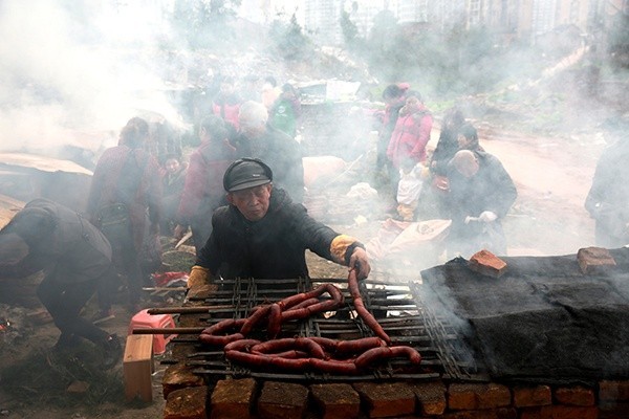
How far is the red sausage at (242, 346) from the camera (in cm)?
267.6
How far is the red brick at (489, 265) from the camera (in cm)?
338.8
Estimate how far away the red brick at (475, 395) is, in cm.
247.9
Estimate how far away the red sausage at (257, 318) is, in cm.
284.6
